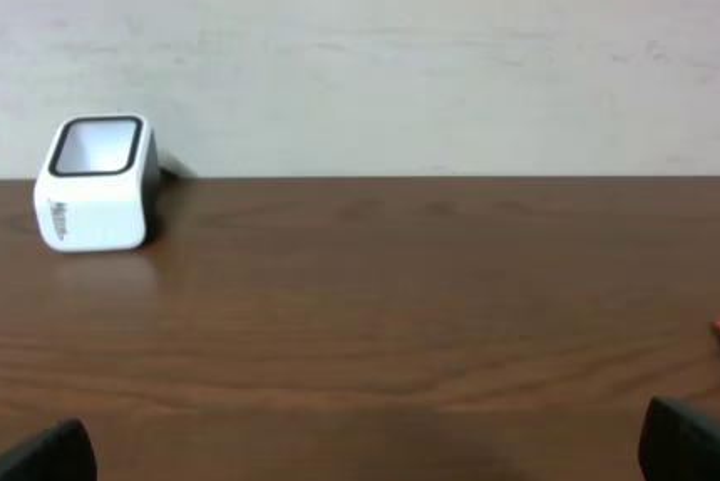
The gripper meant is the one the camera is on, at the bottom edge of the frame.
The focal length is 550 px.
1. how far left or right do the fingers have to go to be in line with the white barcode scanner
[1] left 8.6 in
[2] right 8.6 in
[1]
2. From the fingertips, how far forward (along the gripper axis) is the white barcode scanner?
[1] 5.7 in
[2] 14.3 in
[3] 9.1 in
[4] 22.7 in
[2]
